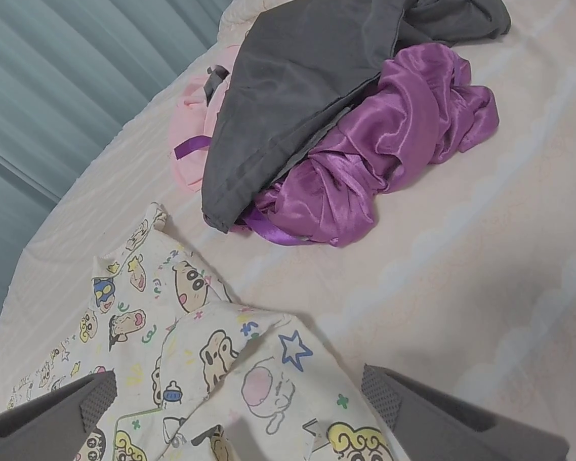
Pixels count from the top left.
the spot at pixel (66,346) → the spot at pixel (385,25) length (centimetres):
55
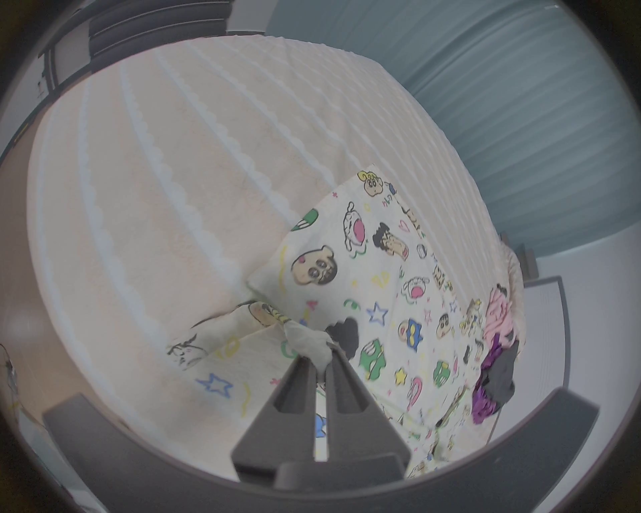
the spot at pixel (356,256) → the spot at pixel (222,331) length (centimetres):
15
